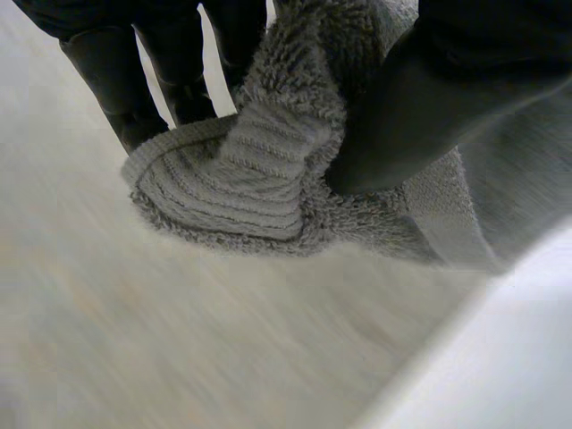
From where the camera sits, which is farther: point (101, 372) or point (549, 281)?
point (549, 281)

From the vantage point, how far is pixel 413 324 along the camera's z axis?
2.126 feet

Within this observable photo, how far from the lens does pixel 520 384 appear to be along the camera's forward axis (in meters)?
0.45

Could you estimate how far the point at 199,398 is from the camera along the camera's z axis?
0.53 m

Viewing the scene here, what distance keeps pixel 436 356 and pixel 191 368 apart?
0.43 m

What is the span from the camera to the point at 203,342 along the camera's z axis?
1.810 feet

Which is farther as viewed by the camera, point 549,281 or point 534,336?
point 549,281

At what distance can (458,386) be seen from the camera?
52.2cm

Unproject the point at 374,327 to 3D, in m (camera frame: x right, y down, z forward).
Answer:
(0.158, 0.198, 0.628)

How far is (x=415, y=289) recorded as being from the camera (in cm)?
66.8

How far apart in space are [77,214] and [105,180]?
0.229 ft

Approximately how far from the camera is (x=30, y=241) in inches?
20.78

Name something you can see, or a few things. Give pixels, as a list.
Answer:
- towel (258, 178)

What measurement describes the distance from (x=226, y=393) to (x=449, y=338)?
1.370ft

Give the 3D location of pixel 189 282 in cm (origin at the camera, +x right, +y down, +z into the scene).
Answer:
(-15.9, 10.6, 56.9)

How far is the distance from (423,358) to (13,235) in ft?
2.33

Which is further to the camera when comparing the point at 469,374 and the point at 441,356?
the point at 441,356

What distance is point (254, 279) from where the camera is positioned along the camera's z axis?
0.60 metres
